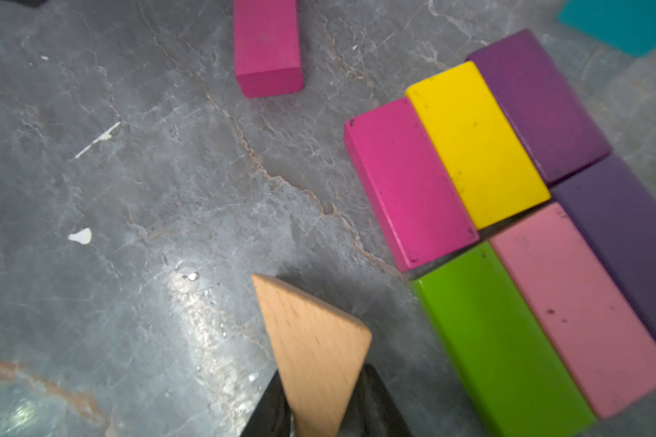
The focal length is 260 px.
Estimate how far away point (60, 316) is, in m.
0.11
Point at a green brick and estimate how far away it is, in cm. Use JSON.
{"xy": [519, 384], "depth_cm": 8.3}
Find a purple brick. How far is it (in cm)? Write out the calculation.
Position in the image: (563, 140)
Opposite edges: (499, 40), (581, 169)
Span in the image = √((581 - 499)² + (169 - 40)²) = 153 px
True span ≈ 5.8 cm
Distance = focal length · true span / span in the image = 260 · 5.8 / 153 = 9.9 cm
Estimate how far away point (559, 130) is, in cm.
9.9
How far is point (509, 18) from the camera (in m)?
0.13
